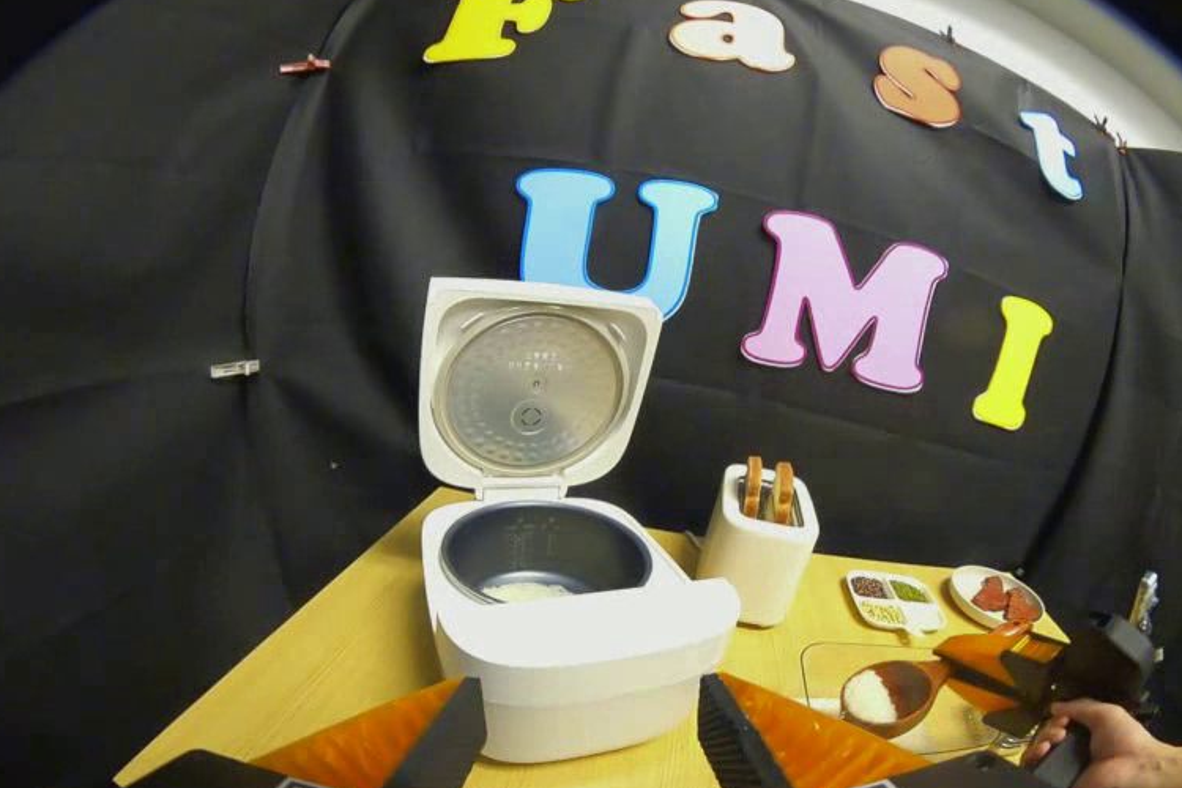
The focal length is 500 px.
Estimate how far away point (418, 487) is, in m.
0.910
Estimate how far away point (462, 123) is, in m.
0.674
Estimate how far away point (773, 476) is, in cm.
65.2
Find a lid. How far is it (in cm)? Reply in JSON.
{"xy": [539, 349], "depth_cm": 46.7}
